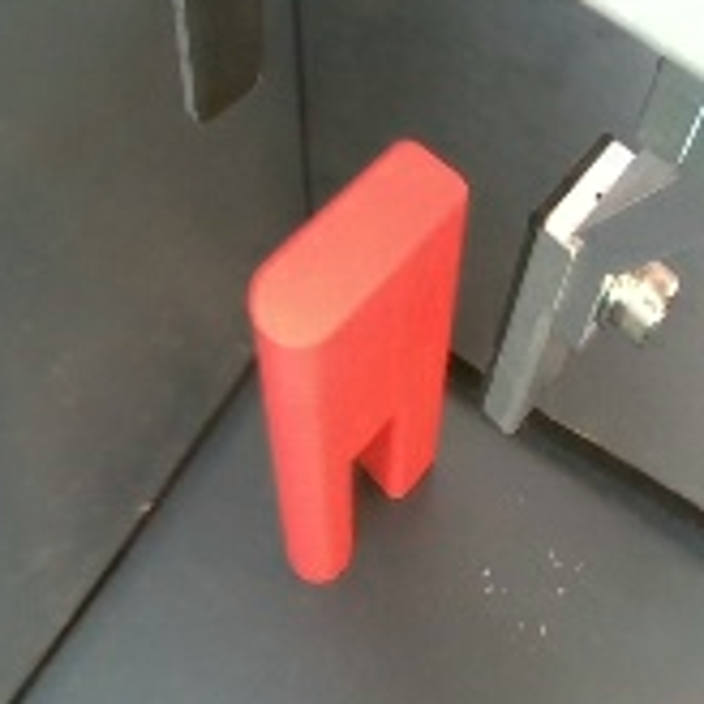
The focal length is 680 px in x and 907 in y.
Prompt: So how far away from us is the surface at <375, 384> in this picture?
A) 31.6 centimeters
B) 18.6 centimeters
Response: B)

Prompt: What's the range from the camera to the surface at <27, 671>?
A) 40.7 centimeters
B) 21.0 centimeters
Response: B)

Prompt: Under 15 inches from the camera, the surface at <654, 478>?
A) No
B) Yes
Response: B)

